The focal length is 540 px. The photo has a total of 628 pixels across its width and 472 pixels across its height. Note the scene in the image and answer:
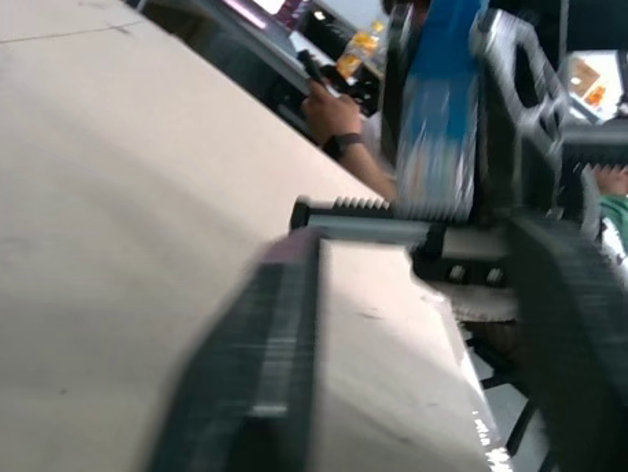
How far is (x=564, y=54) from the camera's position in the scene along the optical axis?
146 millimetres

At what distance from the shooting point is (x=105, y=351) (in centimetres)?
18.5

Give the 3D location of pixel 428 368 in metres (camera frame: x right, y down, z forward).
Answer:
(0.071, 0.082, 0.334)

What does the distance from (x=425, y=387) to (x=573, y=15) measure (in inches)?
8.58

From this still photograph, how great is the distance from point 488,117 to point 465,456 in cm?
22.0

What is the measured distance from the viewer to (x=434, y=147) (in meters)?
0.097

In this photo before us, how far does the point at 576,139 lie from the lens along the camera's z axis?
0.484 ft

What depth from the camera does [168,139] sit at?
36.9 cm

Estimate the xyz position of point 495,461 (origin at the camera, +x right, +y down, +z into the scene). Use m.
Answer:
(0.097, 0.121, 0.286)

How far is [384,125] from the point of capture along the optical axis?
127 mm

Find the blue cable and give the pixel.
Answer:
(436, 125)

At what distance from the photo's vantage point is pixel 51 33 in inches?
15.26

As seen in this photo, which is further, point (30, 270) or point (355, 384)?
point (355, 384)

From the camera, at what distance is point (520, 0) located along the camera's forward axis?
149 mm

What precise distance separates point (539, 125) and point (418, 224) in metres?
0.035

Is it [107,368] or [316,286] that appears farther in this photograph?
[107,368]

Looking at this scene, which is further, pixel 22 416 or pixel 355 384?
pixel 355 384

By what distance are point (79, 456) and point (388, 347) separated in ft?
0.667
